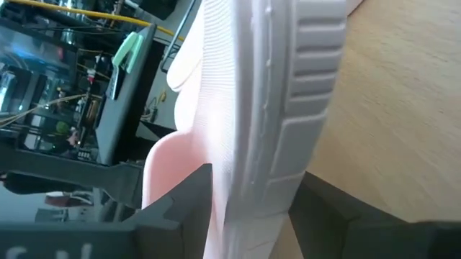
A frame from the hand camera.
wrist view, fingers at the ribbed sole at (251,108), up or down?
Move the hand up.
